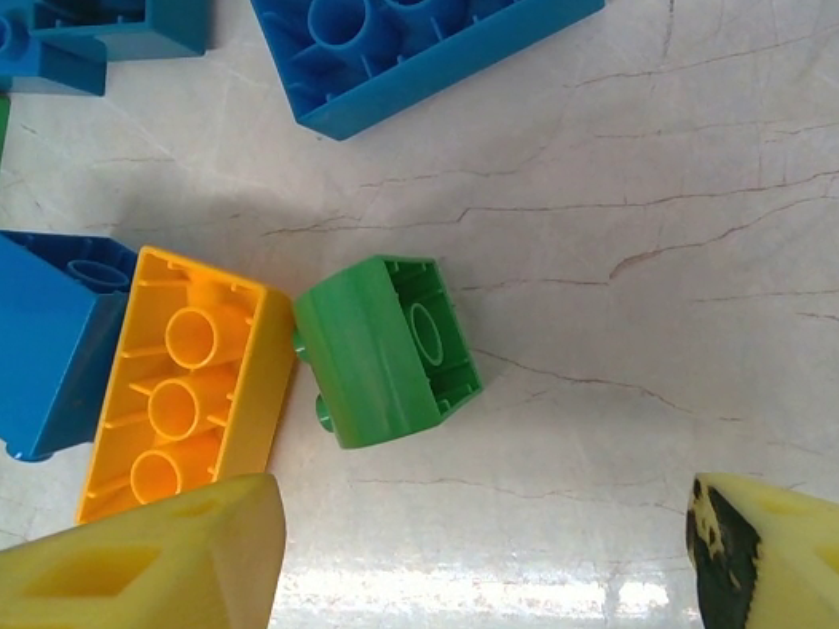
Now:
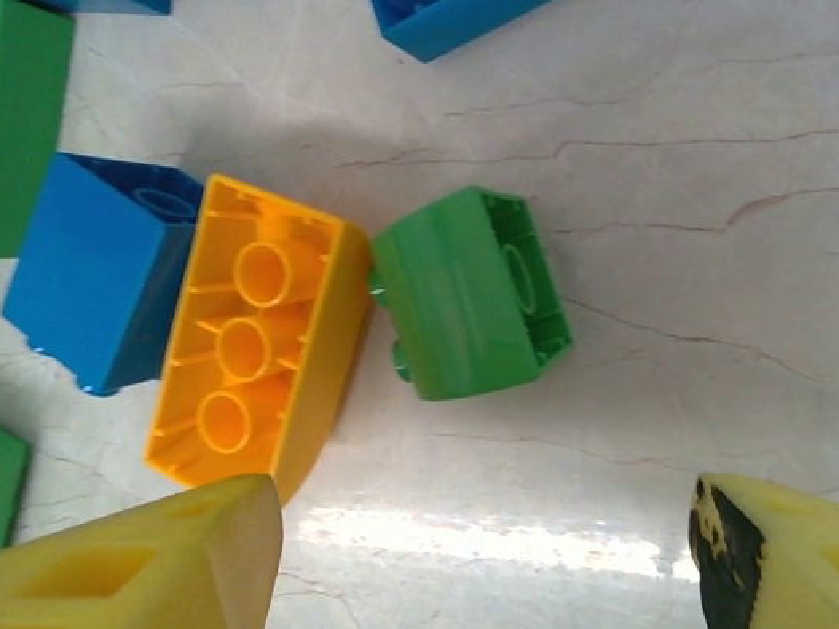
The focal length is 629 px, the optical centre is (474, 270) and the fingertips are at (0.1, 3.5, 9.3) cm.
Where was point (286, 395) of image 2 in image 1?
[216, 450]
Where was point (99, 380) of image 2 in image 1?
[31, 446]
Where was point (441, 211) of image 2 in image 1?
[355, 275]
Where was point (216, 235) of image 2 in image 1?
[148, 303]
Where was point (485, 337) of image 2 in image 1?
[394, 389]
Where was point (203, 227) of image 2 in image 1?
[134, 296]
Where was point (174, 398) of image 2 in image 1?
[107, 459]
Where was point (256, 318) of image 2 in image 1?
[186, 379]
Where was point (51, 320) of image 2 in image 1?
out of view
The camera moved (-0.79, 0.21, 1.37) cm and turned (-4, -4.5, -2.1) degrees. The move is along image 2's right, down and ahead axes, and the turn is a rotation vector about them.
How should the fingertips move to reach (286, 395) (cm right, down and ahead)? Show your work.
Match in image 1: (216, 450)
Lens distortion: small, but the shift is too small to rely on once the turn is undone
Estimated depth ≈ 12.6 cm
Right of the camera = (x − centre x) × depth ÷ focal length = (286 − 474) × 12.6 ÷ 629 = -3.8 cm
Down from the camera = (y − centre y) × depth ÷ focal length = (395 − 270) × 12.6 ÷ 629 = 2.5 cm
From the fingertips = (right, down, depth) − fingertips = (-3.8, 2.5, 12.6) − (0.1, 3.5, 9.3) = (-3.9, -1.0, 3.3) cm
Would the fingertips close on that exact spot? no
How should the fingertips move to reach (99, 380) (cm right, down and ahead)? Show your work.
Match in image 1: (31, 446)
Lens distortion: small
With the camera's turn undone = (31, 446) rotated by (4, 4.5, 2.1) degrees = (102, 378)
Parallax in x = 102 − 99 = 3 px, too small to triangulate
Estimated depth ≈ 12.3 cm
Right of the camera = (x − centre x) × depth ÷ focal length = (99 − 474) × 12.3 ÷ 629 = -7.3 cm
Down from the camera = (y − centre y) × depth ÷ focal length = (380 − 270) × 12.3 ÷ 629 = 2.2 cm
From the fingertips = (right, down, depth) − fingertips = (-7.3, 2.2, 12.3) − (0.1, 3.5, 9.3) = (-7.4, -1.3, 3.0) cm
Would the fingertips close on that exact spot? no
